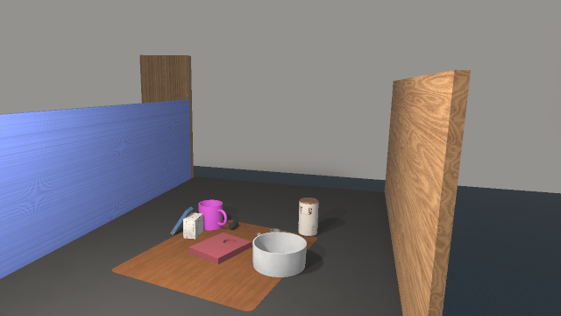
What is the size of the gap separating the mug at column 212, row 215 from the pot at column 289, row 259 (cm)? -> 22.0 centimeters
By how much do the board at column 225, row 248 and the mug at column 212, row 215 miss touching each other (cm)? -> 5.3 centimeters
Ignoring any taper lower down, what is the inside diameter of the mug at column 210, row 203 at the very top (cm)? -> 7.4 centimeters
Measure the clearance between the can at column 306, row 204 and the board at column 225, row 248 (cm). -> 19.2 centimeters
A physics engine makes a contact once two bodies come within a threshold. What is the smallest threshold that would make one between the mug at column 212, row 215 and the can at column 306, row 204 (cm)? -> 24.8 centimeters
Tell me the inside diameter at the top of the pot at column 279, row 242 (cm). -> 14.6 centimeters
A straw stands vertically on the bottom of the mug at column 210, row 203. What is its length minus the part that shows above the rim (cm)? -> 8.3 centimeters
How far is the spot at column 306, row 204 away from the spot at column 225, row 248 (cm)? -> 30.7 centimeters
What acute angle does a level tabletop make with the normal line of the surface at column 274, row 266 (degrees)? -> 2°
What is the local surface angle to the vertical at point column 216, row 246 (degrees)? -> 90°
